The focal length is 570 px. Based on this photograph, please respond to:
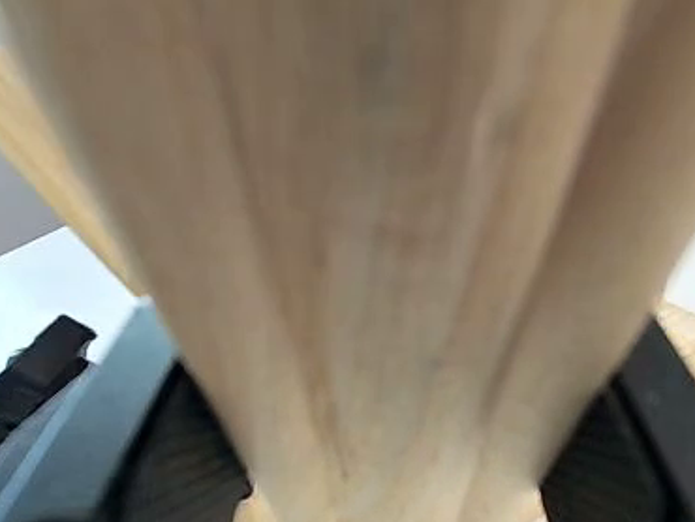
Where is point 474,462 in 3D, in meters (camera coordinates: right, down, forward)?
(0.016, 0.026, 0.072)

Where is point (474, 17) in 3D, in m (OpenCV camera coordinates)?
(0.009, -0.017, 0.041)

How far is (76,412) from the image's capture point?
0.063 meters

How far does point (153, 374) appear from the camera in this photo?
65mm

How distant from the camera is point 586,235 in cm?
5.1

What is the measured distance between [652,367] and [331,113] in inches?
1.77

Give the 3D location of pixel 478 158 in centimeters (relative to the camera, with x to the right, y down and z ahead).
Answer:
(1.1, -0.8, 4.7)

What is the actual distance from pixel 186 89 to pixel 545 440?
2.15 inches

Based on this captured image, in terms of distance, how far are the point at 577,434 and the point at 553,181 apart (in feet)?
0.111

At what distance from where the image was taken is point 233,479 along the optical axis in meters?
0.077

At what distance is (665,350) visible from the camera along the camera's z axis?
6.3 centimetres

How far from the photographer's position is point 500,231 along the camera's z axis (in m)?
0.051

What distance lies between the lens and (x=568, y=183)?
0.159 feet

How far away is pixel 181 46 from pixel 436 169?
0.022 metres

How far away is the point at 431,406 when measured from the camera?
64 millimetres

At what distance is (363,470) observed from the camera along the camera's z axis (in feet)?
0.245

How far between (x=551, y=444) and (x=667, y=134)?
1.55 inches
